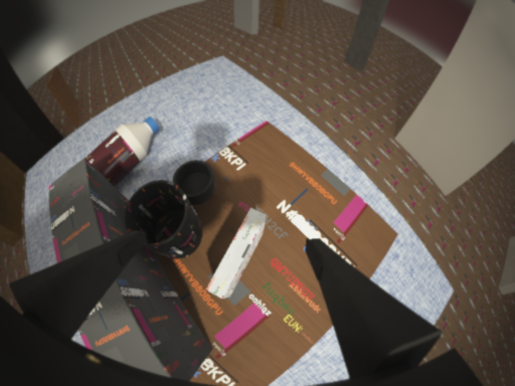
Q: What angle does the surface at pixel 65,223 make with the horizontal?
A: Roughly 0 deg
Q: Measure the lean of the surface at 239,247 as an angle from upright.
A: Roughly 90 deg
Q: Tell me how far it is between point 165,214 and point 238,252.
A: Roughly 5.4 in
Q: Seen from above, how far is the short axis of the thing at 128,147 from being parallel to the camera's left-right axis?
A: Roughly 34 deg
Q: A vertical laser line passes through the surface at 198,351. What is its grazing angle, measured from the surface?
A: Roughly 0 deg
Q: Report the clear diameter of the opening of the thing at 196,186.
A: Roughly 1.9 in
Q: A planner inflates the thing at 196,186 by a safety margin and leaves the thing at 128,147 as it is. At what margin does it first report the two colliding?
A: Roughly 2.9 in
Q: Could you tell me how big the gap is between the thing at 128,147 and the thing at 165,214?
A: Roughly 3.5 in
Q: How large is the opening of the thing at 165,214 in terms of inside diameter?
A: Roughly 2.6 in
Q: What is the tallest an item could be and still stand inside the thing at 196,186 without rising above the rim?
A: Roughly 0.9 in
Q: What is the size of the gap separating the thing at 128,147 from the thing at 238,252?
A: Roughly 7.8 in
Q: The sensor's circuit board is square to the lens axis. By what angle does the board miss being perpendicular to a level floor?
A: Roughly 63 deg
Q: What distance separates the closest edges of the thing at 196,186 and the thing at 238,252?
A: Roughly 2.7 in
